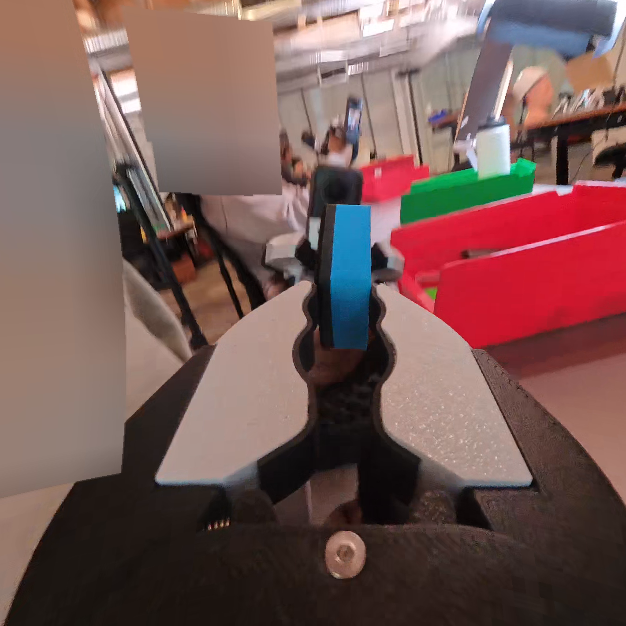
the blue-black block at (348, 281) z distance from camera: 12.8 centimetres
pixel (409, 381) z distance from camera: 8.3 centimetres
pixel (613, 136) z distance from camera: 302.1 centimetres
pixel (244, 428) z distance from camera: 7.4 centimetres
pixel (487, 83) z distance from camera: 106.8 centimetres
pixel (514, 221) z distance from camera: 48.8 centimetres
